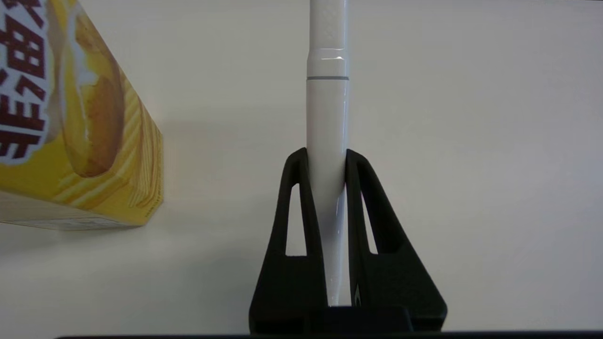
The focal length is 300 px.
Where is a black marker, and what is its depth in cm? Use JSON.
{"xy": [328, 117], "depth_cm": 11.0}
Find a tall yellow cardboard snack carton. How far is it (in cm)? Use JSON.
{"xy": [80, 117], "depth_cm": 8.1}
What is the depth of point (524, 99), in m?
0.254
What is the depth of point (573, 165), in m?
0.241
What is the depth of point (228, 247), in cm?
17.4
